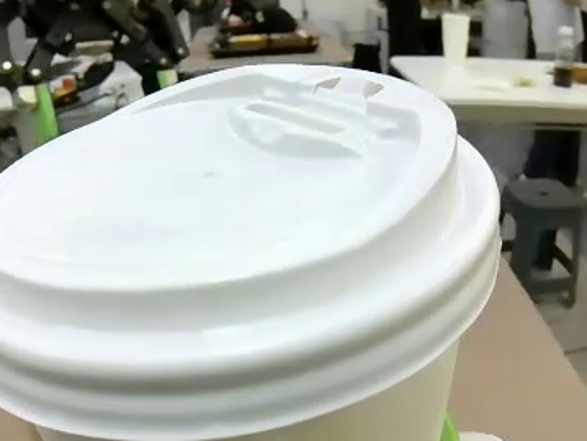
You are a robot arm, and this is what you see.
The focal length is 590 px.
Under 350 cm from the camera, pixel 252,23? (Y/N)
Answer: Y
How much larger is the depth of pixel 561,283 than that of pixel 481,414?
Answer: About 176 cm
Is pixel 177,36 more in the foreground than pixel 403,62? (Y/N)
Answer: Y
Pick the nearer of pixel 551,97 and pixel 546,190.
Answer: Pixel 551,97
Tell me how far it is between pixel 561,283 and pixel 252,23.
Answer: About 160 cm
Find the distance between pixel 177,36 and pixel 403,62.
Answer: About 161 cm
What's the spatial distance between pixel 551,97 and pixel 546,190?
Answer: About 74 cm
